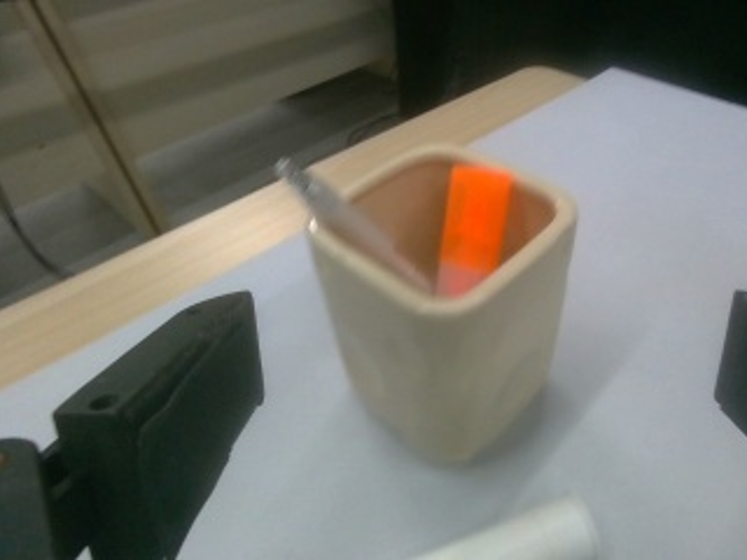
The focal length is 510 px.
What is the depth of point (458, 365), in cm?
16.8
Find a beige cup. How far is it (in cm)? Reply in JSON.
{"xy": [449, 355], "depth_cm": 16.4}
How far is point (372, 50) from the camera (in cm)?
169.7
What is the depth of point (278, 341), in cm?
28.2
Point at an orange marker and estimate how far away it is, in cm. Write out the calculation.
Pixel: (479, 194)
Opposite edges: (445, 229), (503, 236)
Size in the image = sqrt((503 - 445)^2 + (236 - 229)^2) = 58 px
Actual size ≈ 2.3 cm
Depth = focal length * actual size / size in the image = 510 * 2.3 / 58 = 20.2 cm
